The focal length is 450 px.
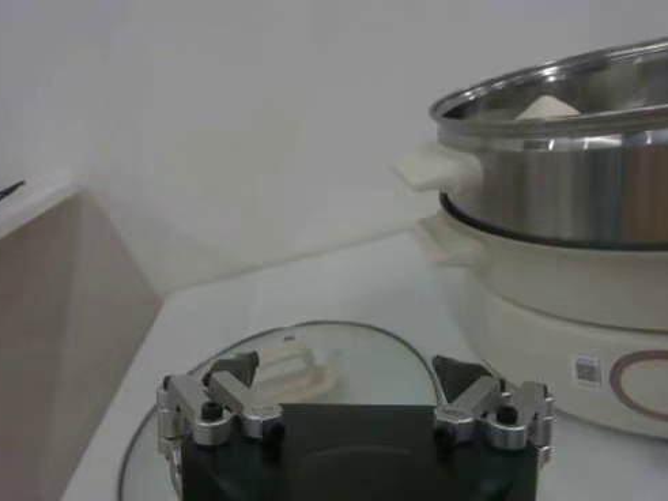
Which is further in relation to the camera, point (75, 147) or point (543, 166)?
point (75, 147)

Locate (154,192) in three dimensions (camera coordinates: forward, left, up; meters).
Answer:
(0.649, 0.263, 0.084)

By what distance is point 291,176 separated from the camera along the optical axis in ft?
2.149

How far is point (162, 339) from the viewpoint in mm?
571

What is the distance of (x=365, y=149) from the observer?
64.7 cm

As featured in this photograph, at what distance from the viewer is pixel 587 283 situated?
26.3 cm

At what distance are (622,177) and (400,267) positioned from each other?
1.250 feet

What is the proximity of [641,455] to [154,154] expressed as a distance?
626mm

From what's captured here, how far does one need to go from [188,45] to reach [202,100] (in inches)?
2.70

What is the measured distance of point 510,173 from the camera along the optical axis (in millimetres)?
267

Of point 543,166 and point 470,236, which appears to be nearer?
point 543,166

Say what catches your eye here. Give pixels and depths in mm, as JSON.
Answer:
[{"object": "steamer", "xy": [627, 177], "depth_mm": 224}]

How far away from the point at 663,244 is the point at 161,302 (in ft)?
2.196

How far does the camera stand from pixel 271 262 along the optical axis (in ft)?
2.309

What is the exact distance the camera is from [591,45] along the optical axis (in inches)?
24.05

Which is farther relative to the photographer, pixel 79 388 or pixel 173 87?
pixel 79 388

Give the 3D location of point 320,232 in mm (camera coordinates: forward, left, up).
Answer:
(692, 22, 28)

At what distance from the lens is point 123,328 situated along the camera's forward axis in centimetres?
72.9
